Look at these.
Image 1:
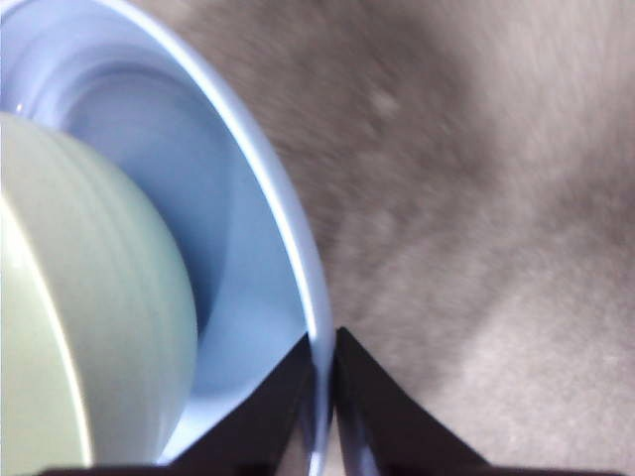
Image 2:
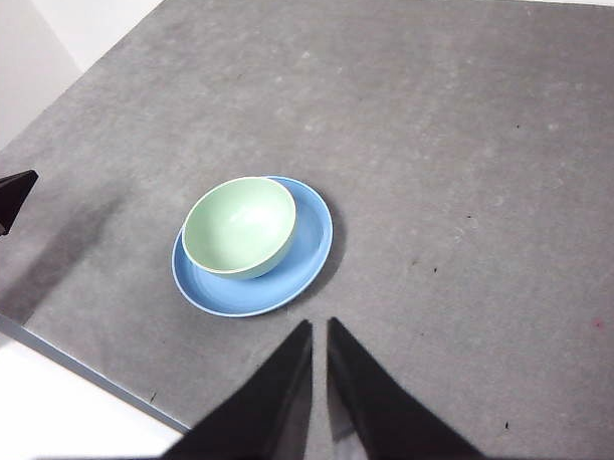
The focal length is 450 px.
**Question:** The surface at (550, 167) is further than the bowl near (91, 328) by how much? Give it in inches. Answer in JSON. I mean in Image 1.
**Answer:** {"estimate_in": 1.0}

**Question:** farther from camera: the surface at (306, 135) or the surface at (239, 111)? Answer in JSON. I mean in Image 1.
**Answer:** {"estimate": "surface at (306, 135)"}

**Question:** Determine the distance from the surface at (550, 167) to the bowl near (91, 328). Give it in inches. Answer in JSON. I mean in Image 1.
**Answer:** {"estimate_in": 5.2}

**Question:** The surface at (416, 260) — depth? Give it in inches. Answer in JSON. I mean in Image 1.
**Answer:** {"estimate_in": 6.2}

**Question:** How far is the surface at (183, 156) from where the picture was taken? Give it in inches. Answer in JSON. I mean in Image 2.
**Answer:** {"estimate_in": 27.4}

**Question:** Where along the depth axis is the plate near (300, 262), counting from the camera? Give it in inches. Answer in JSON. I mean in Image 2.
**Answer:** {"estimate_in": 20.9}

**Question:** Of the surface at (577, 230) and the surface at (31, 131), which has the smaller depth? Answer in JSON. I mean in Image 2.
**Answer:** {"estimate": "surface at (577, 230)"}

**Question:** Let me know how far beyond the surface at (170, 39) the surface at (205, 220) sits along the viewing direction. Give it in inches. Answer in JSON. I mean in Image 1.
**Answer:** {"estimate_in": 1.2}

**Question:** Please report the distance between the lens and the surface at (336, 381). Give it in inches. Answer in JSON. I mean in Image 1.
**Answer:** {"estimate_in": 4.2}

